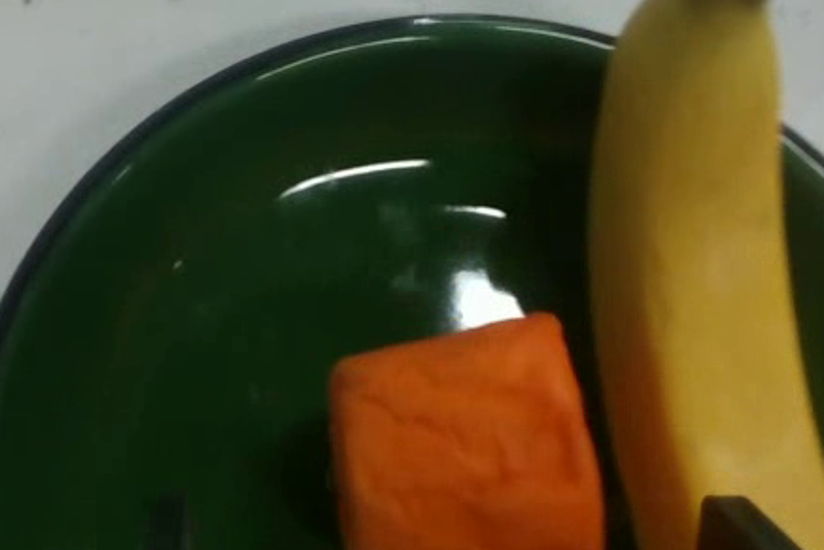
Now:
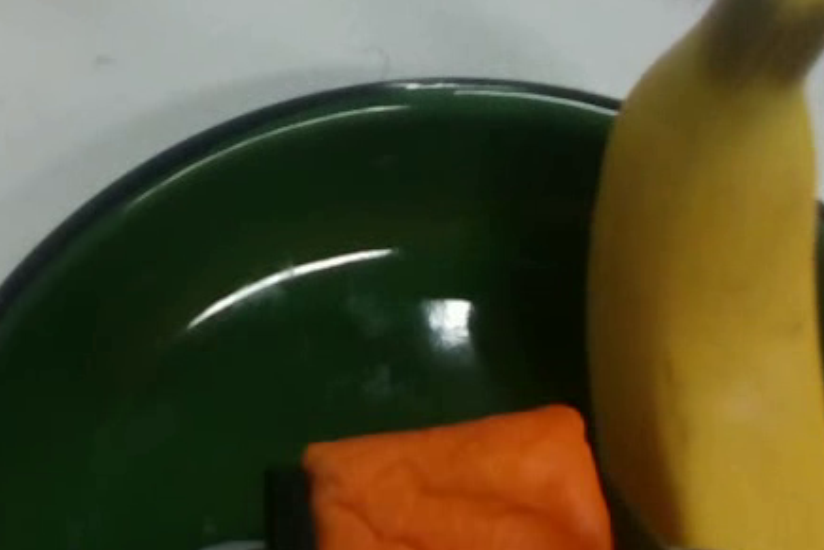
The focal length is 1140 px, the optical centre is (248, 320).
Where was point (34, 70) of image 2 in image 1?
[115, 3]
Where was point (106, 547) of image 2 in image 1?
[166, 405]
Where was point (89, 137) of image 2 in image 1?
[160, 62]
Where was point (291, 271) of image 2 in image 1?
[332, 175]
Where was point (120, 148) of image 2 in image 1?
[186, 72]
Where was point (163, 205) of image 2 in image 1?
[225, 113]
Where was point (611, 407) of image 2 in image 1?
[603, 295]
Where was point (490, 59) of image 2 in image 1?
[513, 6]
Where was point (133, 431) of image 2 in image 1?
[191, 309]
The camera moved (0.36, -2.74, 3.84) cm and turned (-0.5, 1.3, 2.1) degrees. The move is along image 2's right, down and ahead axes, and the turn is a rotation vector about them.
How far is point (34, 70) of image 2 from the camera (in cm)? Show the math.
In image 1: (115, 3)
Lens distortion: small
With the camera's turn undone = (115, 3) rotated by (0.5, -1.3, -2.1) degrees = (77, -3)
Shift in y = -3 − 70 = -73 px
Pixels from centre = -3 − 320 = -323 px
Depth = (focal length × move down − pixels from centre × move ahead) / shift = (1140 × (-2.74) − (-323) × 3.84) / (-73) = (-3123.6 − (-1240.32)) / (-73) = -1883.28 / (-73) = 25.8 cm
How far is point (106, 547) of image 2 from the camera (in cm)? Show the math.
In image 1: (166, 405)
Lens distortion: small
With the camera's turn undone = (166, 405) rotated by (0.5, -1.3, -2.1) degrees = (143, 399)
Shift in y = 399 − 547 = -148 px
Pixels from centre = 399 − 320 = 79 px
Depth = (focal length × move down − pixels from centre × move ahead) / shift = (1140 × (-2.74) − 79 × 3.84) / (-148) = (-3123.6 − 303.36) / (-148) = -3426.96 / (-148) = 23.2 cm
